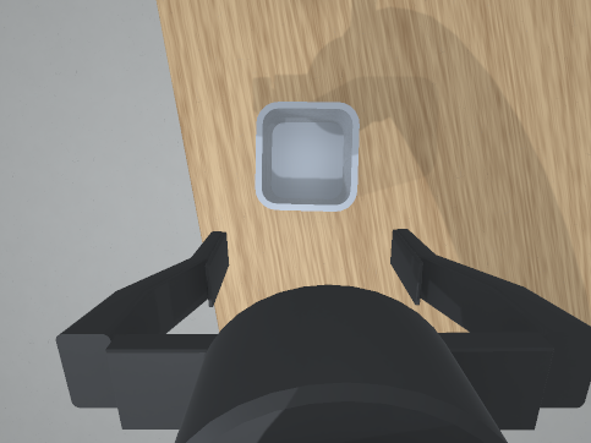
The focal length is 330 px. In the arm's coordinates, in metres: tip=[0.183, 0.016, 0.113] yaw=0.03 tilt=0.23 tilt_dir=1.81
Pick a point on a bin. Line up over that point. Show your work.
Bin: at (307, 156)
Where the gripper would land: (309, 207)
Offset right in the picture ≈ -0.001 m
Offset up in the picture ≈ 0.059 m
Picture right, in the arm's axes = (cos(yaw), sin(yaw)) = (cos(0.03), sin(0.03)) = (1.000, 0.030)
Picture up, in the arm's axes = (-sin(yaw), cos(yaw)) = (-0.030, 1.000)
Move = offset right × picture right + offset up × picture up = -0.001 × (1.000, 0.030) + 0.059 × (-0.030, 1.000) = (-0.003, 0.059) m
Target = tip + move = (0.183, 0.016) + (-0.003, 0.059) = (0.180, 0.075) m
Length of the move = √((-0.003)² + 0.059²) = 0.059 m
Lined up before the move (within 0.02 m)? 0.059 ≥ 0.02, so no
